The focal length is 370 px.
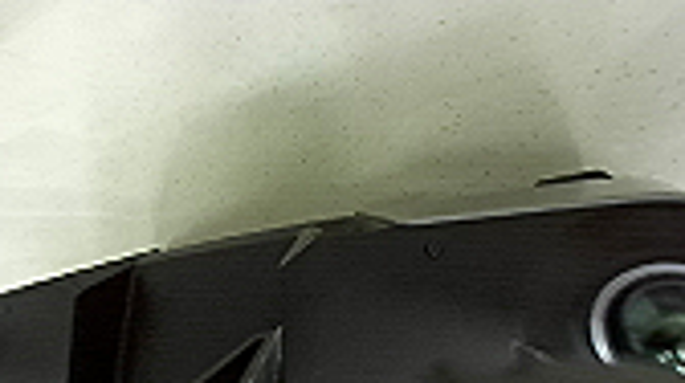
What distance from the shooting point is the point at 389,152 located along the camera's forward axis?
0.49 m

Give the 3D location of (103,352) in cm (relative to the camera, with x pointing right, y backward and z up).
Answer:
(-19.2, -29.6, -13.1)

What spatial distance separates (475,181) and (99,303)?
15.87 inches

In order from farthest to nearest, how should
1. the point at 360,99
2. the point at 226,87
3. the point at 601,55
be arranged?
1. the point at 226,87
2. the point at 360,99
3. the point at 601,55

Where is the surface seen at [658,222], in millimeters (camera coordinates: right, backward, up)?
(127, -147, -13)

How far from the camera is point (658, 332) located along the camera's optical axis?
0.439 feet

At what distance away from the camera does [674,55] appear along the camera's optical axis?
38.7 centimetres

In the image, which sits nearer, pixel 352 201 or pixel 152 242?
pixel 352 201

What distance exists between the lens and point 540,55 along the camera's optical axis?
1.426 feet

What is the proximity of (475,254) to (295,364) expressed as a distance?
0.370 feet

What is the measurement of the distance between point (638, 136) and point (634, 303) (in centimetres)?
33.8

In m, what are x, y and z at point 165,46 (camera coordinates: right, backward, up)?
(-0.320, -0.664, 0.262)

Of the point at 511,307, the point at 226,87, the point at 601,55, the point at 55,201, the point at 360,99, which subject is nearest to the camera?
the point at 511,307

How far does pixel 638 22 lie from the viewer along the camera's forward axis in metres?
0.40

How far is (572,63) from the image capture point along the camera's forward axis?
1.382 feet

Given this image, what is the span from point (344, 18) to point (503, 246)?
18.17 inches

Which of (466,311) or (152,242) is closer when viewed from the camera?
(466,311)

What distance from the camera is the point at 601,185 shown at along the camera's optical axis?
219 mm

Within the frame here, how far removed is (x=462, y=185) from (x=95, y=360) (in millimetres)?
405

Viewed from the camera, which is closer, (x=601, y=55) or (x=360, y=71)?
(x=601, y=55)

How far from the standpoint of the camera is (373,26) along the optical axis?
517mm

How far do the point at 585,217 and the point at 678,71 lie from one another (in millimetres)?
363

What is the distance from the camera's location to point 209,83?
617mm
